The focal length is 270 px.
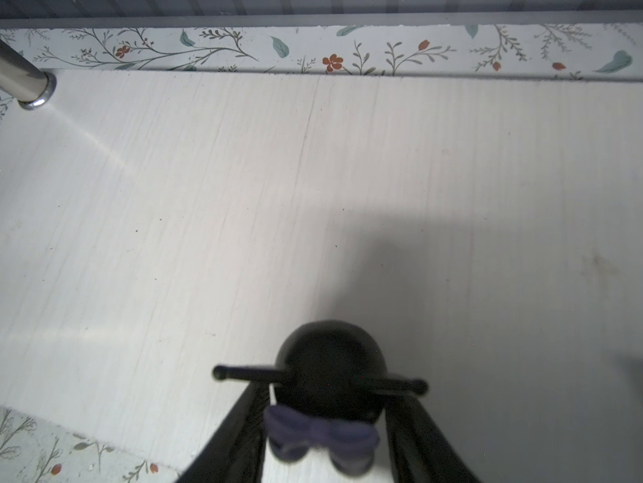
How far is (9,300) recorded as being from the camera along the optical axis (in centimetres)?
16.0

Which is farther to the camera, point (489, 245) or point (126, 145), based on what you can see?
point (126, 145)

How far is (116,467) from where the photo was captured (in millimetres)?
190

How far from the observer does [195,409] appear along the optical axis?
12.6 cm

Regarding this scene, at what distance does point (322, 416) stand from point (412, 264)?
0.242ft

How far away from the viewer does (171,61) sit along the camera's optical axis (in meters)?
0.28

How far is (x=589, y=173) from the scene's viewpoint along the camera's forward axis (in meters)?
0.12

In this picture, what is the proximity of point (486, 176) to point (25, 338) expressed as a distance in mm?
252

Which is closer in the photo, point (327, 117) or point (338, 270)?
point (338, 270)

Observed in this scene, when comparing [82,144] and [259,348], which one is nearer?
[259,348]

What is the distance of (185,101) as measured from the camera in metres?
0.17

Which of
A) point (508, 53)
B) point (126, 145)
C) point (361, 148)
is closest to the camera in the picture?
point (361, 148)

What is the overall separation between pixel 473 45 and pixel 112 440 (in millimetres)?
341

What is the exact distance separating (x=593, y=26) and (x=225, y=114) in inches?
11.41

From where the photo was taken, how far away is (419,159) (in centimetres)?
13.5

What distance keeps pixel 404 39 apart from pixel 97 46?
33.6 cm

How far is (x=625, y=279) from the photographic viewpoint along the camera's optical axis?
0.11 metres

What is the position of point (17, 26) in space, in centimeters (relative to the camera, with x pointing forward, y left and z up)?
(35.8, 39.7, 26.4)

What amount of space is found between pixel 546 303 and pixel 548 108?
89 millimetres

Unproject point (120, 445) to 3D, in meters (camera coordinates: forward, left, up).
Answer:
(0.128, 0.091, -0.087)

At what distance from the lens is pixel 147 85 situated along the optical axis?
18.4 centimetres

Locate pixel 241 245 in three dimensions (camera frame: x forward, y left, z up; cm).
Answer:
(14.1, 4.1, -0.2)

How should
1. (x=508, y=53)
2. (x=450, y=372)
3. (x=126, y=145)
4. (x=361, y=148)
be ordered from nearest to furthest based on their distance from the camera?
1. (x=450, y=372)
2. (x=361, y=148)
3. (x=126, y=145)
4. (x=508, y=53)
